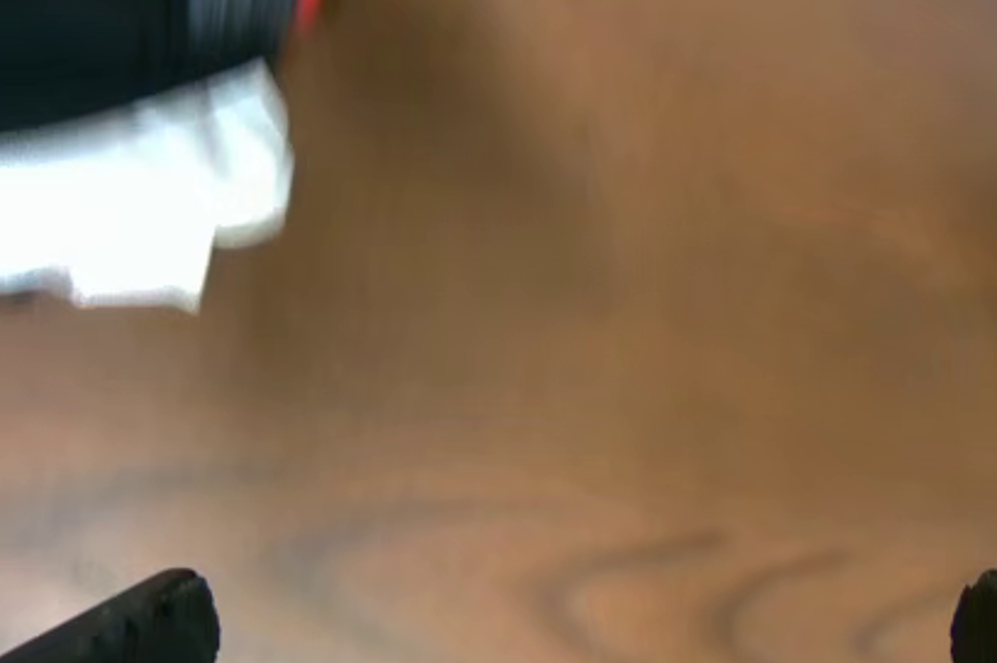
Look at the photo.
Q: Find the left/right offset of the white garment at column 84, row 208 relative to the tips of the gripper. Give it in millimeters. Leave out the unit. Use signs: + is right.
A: -161
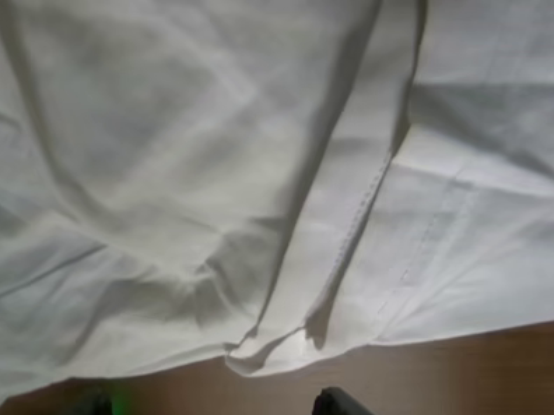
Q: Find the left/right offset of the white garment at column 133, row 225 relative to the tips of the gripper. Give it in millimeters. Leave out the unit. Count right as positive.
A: -26
